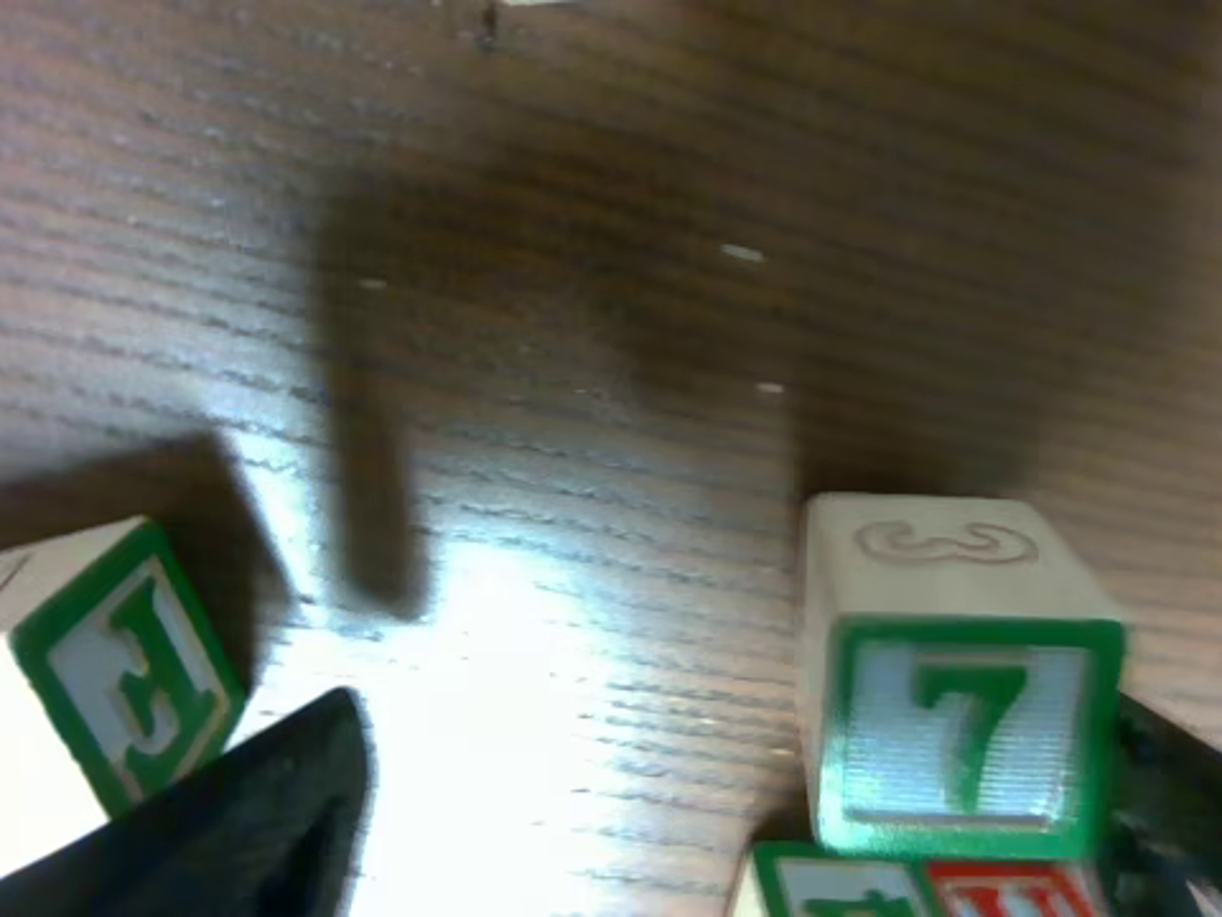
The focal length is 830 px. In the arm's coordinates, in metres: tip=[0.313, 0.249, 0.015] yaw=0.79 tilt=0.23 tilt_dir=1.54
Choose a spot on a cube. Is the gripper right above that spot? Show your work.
Cube: at (963, 632)
Going straight down, the gripper lands at: (674, 646)
Error right in the picture ≈ 0.025 m
Error up in the picture ≈ 0.019 m
Picture right, in the arm's axes = (cos(yaw), sin(yaw)) = (cos(0.79), sin(0.79)) = (0.704, 0.710)
Picture up, in the arm's axes = (-sin(yaw), cos(yaw)) = (-0.710, 0.704)
Move = error right × picture right + error up × picture up = 0.025 × (0.704, 0.710) + 0.019 × (-0.710, 0.704) = (0.004, 0.031) m
New position = tip + move = (0.313, 0.249) + (0.004, 0.031) = (0.317, 0.280) m
Distance to move = √(0.004² + 0.031²) = 0.031 m
Lined up (within 0.02 m)? 0.031 ≥ 0.02, so no
